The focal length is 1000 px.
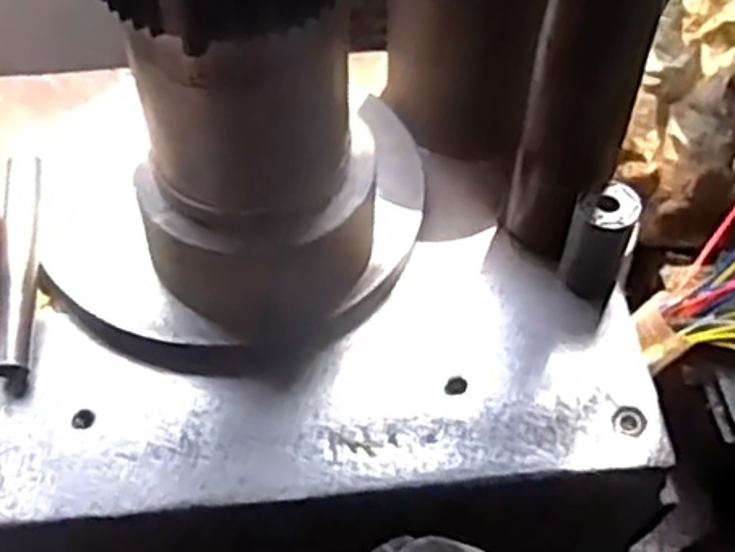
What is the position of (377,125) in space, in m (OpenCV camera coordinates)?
(0.007, -0.107, 0.712)

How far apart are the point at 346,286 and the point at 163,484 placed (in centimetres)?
16.4

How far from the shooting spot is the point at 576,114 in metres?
0.593

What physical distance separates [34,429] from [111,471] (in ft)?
0.188

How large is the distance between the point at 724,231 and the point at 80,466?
0.490m

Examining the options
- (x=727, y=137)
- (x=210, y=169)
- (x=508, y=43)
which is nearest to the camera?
(x=210, y=169)

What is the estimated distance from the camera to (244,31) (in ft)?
1.530

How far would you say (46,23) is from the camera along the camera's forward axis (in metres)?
1.179

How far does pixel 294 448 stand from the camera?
58.7cm

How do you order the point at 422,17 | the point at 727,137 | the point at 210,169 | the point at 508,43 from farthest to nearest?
the point at 727,137 > the point at 422,17 > the point at 508,43 > the point at 210,169

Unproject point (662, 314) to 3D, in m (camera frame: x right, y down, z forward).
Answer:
(0.214, 0.028, 0.732)

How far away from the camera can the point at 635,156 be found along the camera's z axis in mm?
821

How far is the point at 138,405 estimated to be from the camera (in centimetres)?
60.7

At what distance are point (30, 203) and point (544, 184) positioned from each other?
33.6 cm

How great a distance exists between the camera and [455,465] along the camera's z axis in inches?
23.00

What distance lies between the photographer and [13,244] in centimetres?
63.1

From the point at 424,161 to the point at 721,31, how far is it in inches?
11.30

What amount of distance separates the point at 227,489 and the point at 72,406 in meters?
0.115

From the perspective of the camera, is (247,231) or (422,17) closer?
(247,231)

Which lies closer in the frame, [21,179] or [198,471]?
[198,471]

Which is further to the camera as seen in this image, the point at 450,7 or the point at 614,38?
the point at 450,7

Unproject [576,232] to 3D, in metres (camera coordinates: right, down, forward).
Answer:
(0.131, -0.027, 0.626)

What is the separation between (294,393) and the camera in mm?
612
